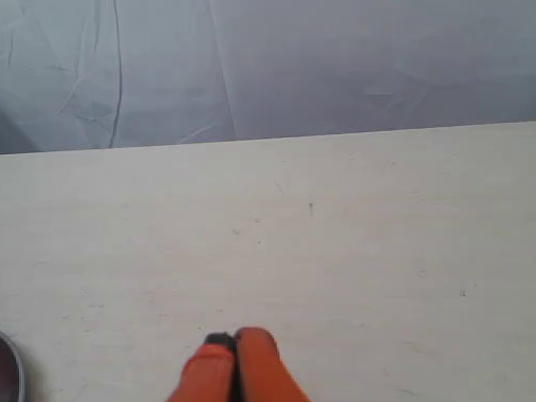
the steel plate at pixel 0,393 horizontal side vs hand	left
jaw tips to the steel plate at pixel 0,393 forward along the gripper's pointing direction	8.2 inches
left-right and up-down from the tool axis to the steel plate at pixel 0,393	left: 6.5 inches, down: 6.4 inches
